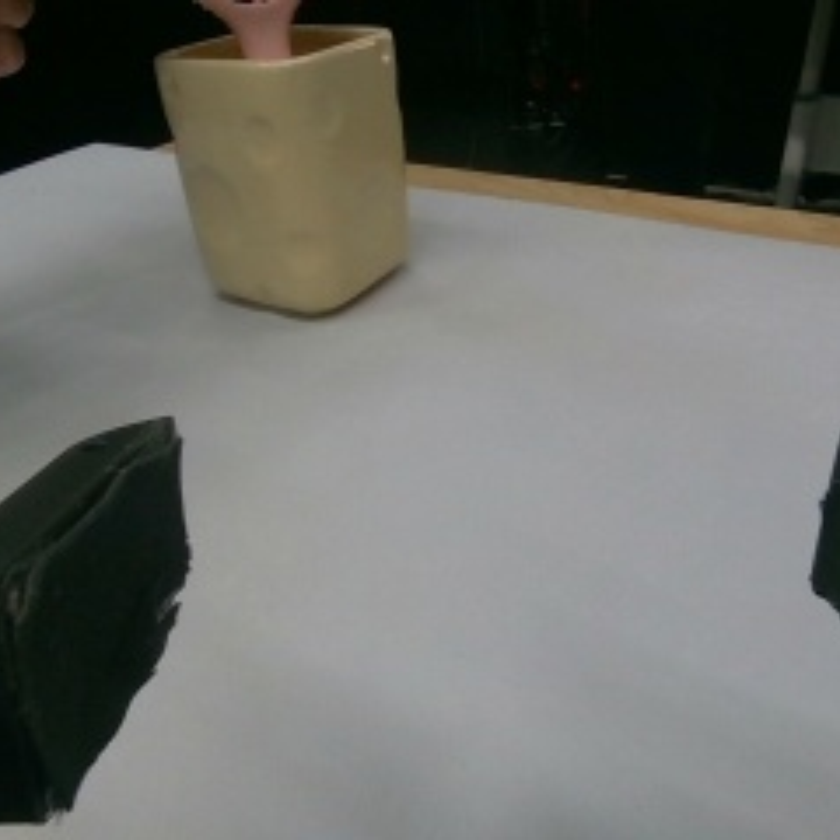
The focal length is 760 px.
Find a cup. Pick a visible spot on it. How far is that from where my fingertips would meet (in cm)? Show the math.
Where the fingertips would meet: at (482, 463), depth: about 11.2 cm
Cup: at (295, 166), depth: about 30.5 cm
Forward = object depth - fingertip depth = 30.5 - 11.2 = 19.3 cm
Right of the fingertips: about -6.0 cm
Down from the fingertips: about -10.8 cm
Straight-line distance = sqrt(forward^2 + right^2 + down^2) = sqrt(19.3^2 + (-6.0)^2 + (-10.8)^2) = 22.9 cm
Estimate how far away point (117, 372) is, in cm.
32.6
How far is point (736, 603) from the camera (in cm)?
20.1
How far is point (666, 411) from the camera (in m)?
0.273
